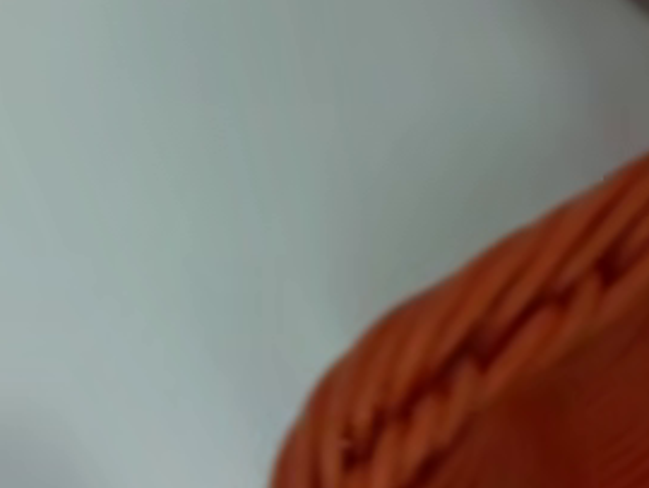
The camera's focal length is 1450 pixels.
Measured from the camera, the point at (54, 436) is 26.6 cm away.
In camera coordinates, the point at (349, 6) has a depth of 28.2 cm.
The photo places the point at (318, 299) at a depth of 26.7 cm.
Measured point to point, the point at (349, 6) and the point at (318, 299) are 5.8 cm apart.
